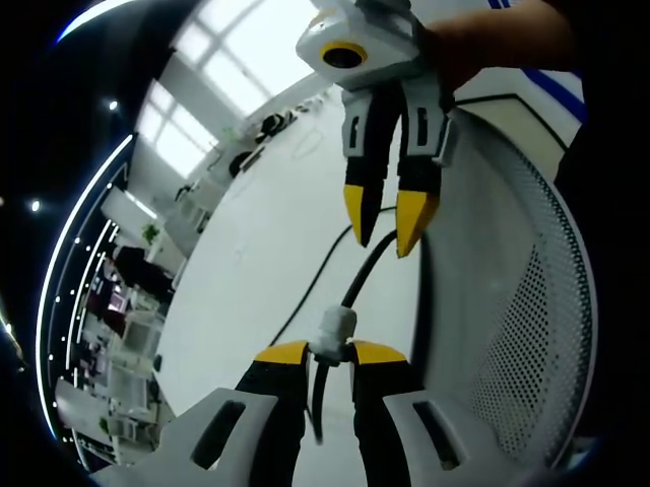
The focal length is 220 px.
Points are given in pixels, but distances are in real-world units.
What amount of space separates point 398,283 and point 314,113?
1276mm

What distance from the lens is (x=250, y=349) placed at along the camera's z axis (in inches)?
17.14

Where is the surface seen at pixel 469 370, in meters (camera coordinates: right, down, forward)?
(0.187, 0.168, 0.202)

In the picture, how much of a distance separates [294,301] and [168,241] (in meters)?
3.077

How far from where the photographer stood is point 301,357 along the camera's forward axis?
87 mm

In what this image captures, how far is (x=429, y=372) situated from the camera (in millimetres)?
234

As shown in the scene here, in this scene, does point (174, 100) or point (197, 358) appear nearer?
point (197, 358)

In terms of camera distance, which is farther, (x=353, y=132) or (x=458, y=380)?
(x=458, y=380)

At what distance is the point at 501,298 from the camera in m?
0.223

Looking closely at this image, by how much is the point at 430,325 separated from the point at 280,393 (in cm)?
27.5

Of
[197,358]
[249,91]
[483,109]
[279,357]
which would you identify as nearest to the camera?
[279,357]

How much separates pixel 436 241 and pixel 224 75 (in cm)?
292.5

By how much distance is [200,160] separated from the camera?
3.034 meters

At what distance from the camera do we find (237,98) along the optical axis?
2.086 meters

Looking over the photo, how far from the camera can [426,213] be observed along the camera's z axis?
123mm

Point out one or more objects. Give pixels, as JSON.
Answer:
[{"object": "white cable gland", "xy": [334, 334]}, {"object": "black cable", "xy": [371, 260]}]

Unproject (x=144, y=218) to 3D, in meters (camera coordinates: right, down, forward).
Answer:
(-4.422, -0.620, 3.722)

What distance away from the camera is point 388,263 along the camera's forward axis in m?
0.370
